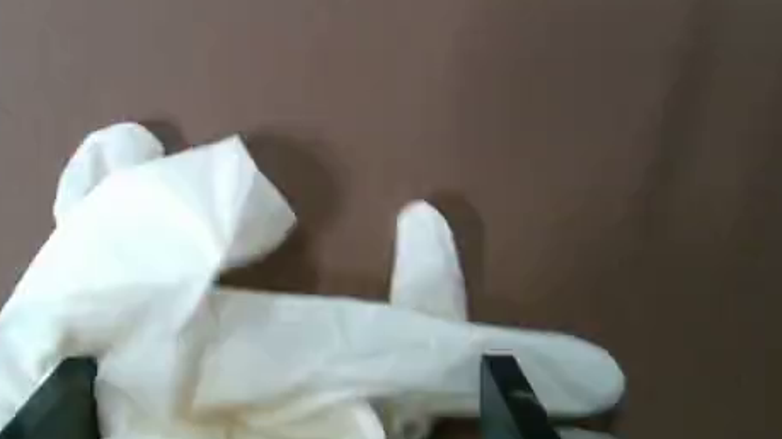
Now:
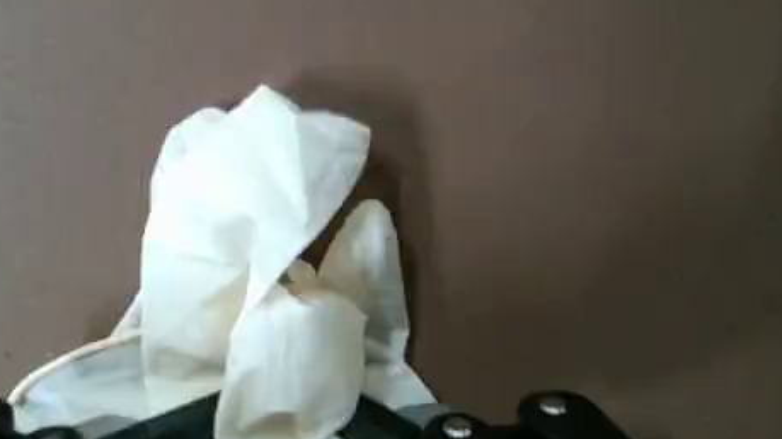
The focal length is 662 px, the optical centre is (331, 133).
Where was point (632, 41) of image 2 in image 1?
[518, 126]
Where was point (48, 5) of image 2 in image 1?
[16, 74]
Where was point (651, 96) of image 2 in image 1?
[533, 171]
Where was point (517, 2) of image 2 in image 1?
[425, 90]
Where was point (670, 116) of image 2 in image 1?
[548, 189]
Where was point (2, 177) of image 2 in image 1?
out of view
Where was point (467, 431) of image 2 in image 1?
on the gripper
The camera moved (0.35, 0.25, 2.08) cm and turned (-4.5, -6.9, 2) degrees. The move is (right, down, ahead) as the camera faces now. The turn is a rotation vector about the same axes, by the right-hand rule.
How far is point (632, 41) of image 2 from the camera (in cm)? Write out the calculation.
Same point in image 1: (518, 126)
Lens distortion: small
With the camera's turn undone = (518, 126) rotated by (4.5, 6.9, -2) degrees = (607, 64)
Disparity in x = 607 - 632 = -25 px
Pixels from centre = 607 - 331 = 276 px
Depth = (focal length * move right - pixels from centre * move ahead) / disparity = (662 * 0.35 - 276 * 2.08) / (-25) = (231.7 - 574.08) / (-25) = -342.38 / (-25) = 13.7 cm
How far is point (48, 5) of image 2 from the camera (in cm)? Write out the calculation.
Same point in image 1: (16, 74)
Lens distortion: small
With the camera's turn undone = (16, 74) rotated by (4.5, 6.9, -2) degrees = (104, 34)
Disparity in x = 104 - 48 = 56 px
Pixels from centre = 104 - 331 = -227 px
Depth = (focal length * move right - pixels from centre * move ahead) / disparity = (662 * 0.35 - (-227) * 2.08) / 56 = (231.7 - (-472.16)) / 56 = 703.86 / 56 = 12.6 cm
